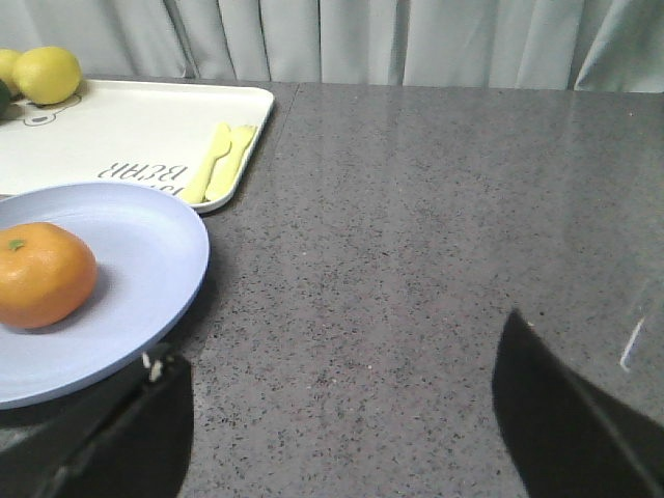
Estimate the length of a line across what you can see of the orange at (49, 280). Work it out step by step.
Real size ≈ 7.0 cm
Edges: (49, 223), (49, 325)
Size in the image = 325 - 223 = 102 px
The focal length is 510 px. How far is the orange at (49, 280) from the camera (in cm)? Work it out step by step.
Depth = focal length × real size / size in the image = 510 × 7.0 / 102 = 35.0 cm
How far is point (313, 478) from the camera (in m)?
0.28
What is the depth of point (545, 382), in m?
0.09
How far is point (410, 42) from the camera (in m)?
0.67
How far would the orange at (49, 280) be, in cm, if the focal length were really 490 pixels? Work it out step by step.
Depth = focal length × real size / size in the image = 490 × 7.0 / 102 = 33.6 cm
